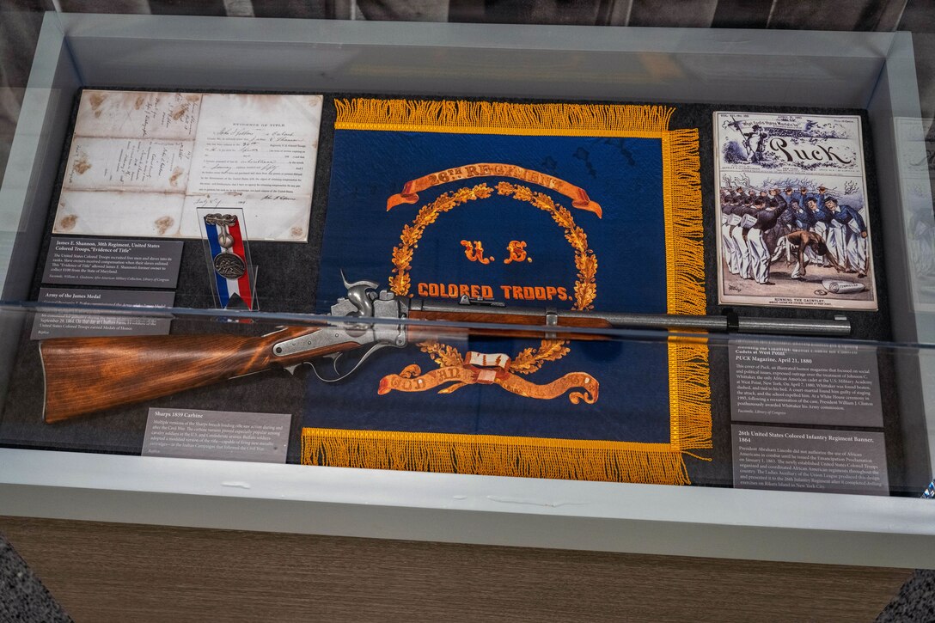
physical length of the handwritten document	35 centimetres
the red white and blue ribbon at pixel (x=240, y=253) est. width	4 centimetres
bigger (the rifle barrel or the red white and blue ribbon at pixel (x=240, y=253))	The rifle barrel
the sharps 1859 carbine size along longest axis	93 centimetres
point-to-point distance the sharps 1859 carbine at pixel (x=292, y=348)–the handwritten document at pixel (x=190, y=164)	39 centimetres
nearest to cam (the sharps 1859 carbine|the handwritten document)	The sharps 1859 carbine
